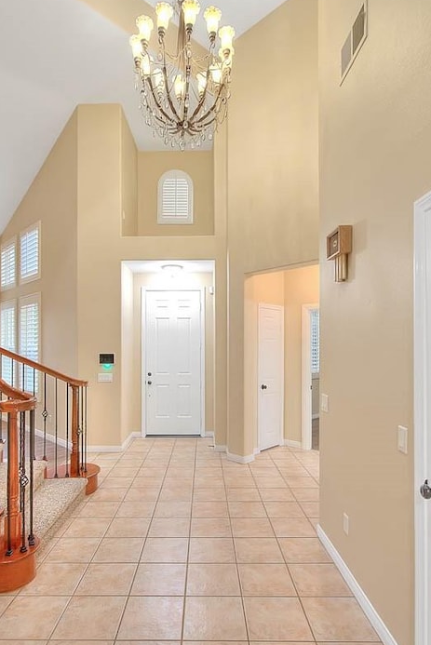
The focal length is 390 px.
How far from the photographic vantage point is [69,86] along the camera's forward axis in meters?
5.13

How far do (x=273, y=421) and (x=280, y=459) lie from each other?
61 centimetres

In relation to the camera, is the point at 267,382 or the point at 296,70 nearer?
the point at 296,70

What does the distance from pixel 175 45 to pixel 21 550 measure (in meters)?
5.74

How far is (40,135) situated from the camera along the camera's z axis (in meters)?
5.68

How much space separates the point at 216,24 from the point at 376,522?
3.65 m

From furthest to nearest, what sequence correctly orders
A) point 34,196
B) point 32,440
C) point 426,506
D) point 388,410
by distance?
point 34,196 > point 32,440 > point 388,410 > point 426,506

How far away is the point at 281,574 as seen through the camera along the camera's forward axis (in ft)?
8.49

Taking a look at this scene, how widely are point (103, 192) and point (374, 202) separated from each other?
423 centimetres

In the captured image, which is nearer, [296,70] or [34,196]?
[296,70]

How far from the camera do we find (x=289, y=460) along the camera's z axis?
5098mm

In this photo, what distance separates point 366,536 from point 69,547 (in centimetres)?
209

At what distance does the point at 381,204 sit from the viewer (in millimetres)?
2152

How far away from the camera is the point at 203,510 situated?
11.6 ft

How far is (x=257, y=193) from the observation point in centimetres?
485

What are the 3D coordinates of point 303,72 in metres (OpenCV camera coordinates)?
(0.93, -2.70, 4.32)

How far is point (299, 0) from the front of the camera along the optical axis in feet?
14.5

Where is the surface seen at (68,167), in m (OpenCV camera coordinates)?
(-2.17, -2.27, 5.63)

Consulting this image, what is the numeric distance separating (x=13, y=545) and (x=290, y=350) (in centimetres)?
422

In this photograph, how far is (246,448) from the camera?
16.3ft

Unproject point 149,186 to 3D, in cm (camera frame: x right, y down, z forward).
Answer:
(-116, -233, 670)

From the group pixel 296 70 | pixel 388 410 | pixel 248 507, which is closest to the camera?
pixel 388 410
